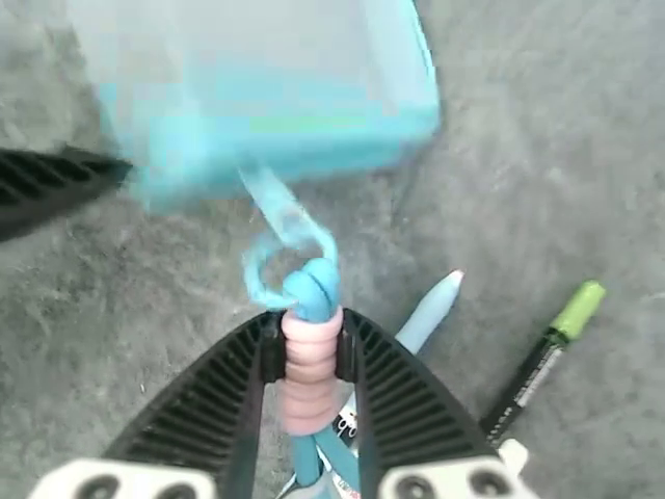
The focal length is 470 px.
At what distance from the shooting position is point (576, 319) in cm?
19.6

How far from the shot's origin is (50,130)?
18.2 cm

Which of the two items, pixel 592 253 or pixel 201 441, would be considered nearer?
pixel 201 441

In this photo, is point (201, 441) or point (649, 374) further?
point (649, 374)

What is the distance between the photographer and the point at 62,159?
0.351 feet

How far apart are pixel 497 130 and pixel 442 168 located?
0.029 meters

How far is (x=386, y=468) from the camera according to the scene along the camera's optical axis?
81 mm

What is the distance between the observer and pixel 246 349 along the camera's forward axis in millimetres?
115

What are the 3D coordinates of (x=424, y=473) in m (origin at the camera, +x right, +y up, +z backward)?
(0.013, -0.037, -0.077)

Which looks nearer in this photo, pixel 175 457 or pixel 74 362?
pixel 175 457

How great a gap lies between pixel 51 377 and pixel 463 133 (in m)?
0.192

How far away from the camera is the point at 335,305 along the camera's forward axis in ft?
0.438

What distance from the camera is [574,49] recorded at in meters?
0.204

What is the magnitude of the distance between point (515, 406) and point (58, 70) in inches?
8.84

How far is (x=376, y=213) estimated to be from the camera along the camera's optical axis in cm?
19.5

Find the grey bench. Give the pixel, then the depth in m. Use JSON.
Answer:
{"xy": [582, 156], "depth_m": 0.204}

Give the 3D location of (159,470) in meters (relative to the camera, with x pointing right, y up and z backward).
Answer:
(-0.029, -0.035, -0.074)
